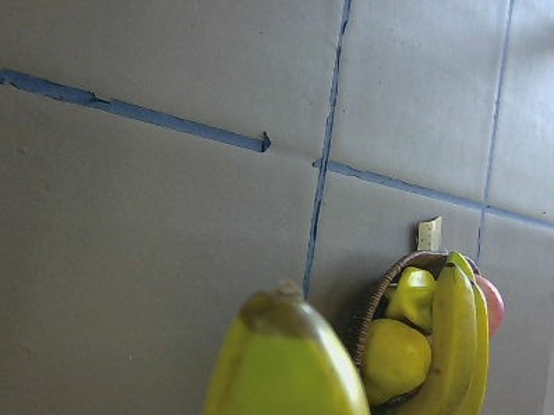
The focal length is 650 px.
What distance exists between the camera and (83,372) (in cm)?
43.8

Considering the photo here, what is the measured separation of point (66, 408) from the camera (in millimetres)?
431

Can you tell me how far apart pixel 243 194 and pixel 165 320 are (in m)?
0.12

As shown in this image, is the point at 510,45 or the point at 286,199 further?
the point at 510,45

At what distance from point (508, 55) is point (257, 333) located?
36.54 inches

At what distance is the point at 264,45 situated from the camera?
549 millimetres

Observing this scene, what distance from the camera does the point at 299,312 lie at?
0.14 m

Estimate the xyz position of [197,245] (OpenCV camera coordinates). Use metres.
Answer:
(-0.063, 0.030, 0.511)

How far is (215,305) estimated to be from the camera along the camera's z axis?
53.4 cm

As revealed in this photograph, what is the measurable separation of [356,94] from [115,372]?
367 mm

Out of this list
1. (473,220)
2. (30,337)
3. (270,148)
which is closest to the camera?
(30,337)

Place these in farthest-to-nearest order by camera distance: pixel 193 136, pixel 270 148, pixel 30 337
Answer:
1. pixel 270 148
2. pixel 193 136
3. pixel 30 337

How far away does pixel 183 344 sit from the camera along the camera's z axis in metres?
0.51

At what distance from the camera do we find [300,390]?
0.13 meters

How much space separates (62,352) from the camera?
0.42m

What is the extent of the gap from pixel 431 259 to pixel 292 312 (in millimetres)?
614

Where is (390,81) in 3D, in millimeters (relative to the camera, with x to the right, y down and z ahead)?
(123, -137, 713)

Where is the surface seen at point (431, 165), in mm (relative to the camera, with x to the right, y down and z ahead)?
(189, -52, 808)

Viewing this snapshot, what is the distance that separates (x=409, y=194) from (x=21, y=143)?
0.49m

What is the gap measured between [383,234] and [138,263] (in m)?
0.34

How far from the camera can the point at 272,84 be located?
0.56 m

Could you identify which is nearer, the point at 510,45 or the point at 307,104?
the point at 307,104

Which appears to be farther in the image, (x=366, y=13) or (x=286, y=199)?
(x=366, y=13)
